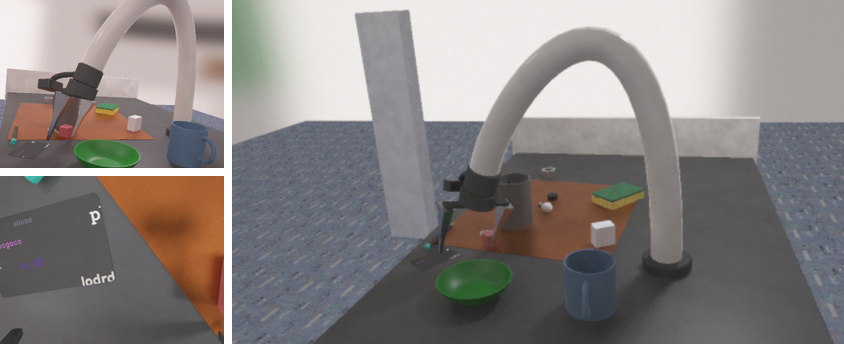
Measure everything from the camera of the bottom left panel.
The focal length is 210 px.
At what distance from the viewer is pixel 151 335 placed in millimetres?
126

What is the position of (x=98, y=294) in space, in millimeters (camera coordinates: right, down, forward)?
(-8, 22, 131)

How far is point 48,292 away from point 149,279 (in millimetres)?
69

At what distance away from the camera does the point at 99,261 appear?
12.6cm

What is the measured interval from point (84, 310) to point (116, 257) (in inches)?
1.65

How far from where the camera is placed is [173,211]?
0.111m

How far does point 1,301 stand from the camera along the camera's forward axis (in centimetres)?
15.0

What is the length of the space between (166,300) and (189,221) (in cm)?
4.6

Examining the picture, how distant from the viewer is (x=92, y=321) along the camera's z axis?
0.135 m

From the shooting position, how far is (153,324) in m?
0.125

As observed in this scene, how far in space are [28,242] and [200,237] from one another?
107mm

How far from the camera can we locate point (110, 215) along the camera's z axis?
0.398 feet

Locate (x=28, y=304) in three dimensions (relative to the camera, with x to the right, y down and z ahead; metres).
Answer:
(-0.058, 0.031, 0.145)

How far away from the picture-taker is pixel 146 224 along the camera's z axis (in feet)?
0.380

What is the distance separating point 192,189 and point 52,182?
0.269 feet

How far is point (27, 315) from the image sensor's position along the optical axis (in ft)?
0.481

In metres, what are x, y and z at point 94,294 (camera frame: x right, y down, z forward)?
(-0.011, 0.022, 0.131)
